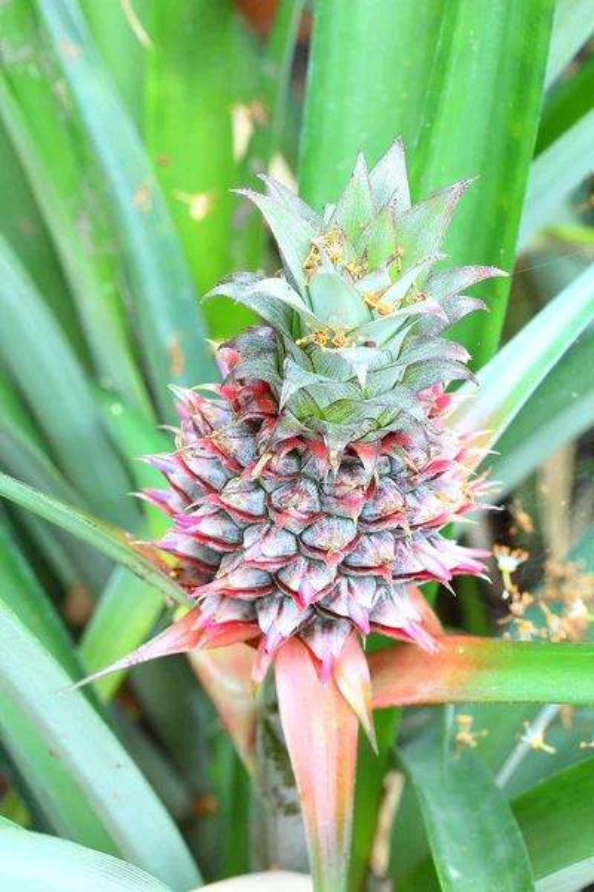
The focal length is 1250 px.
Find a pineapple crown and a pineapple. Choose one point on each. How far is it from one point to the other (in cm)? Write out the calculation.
Pineapple crown: pixel (355, 306), depth ~ 35.8 cm
Pineapple: pixel (328, 434), depth ~ 35.8 cm
Gap in the image plane ~ 3.7 cm
Depth gap = 35.8 - 35.8 = 0.0 cm
Distance = sqrt(gap in the image plane**2 + depth gap**2) = sqrt(3.7**2 + 0.0**2) = 3.7 cm
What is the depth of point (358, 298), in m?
0.35
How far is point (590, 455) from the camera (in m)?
0.51
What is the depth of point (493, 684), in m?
0.39
